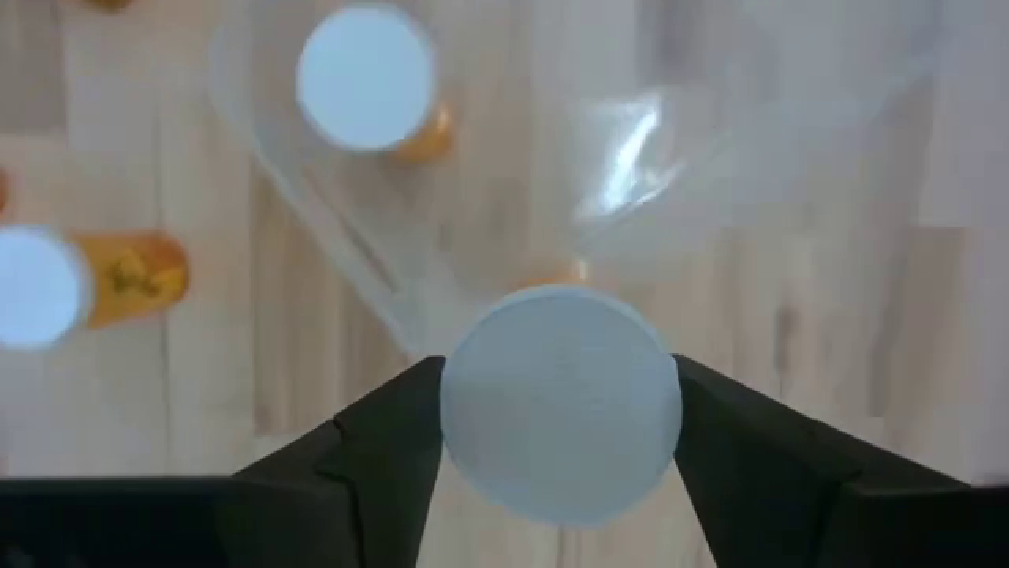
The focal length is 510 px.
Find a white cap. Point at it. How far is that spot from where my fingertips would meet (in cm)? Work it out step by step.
Where the fingertips would meet: at (556, 373), depth ≈ 10.9 cm
White cap: at (560, 401), depth ≈ 9.5 cm
Ahead = object depth - fingertip depth = 9.5 - 10.9 = -1.4 cm
Right of the fingertips ≈ -0.1 cm
Down from the fingertips ≈ 0.3 cm
Total distance = sqrt(ahead^2 + right^2 + down^2) = sqrt((-1.4)^2 + (-0.1)^2 + 0.3^2) = 1.4 cm
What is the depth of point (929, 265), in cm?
23.2
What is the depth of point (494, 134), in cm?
23.4
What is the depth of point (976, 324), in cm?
23.4
